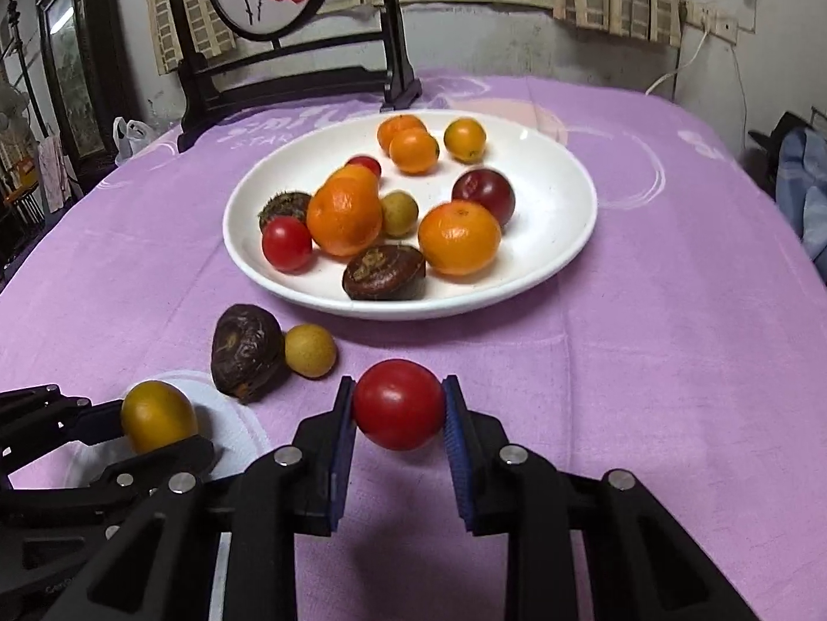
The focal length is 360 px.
- width of the red tomato near (398, 404) in scene (centimetres): 2.8
- farther from viewpoint the dark fruit near (483, 186) vs the red tomato near (398, 404): dark fruit
- depth reading for the small yellow fruit near (310, 346) (centimetres): 16.1
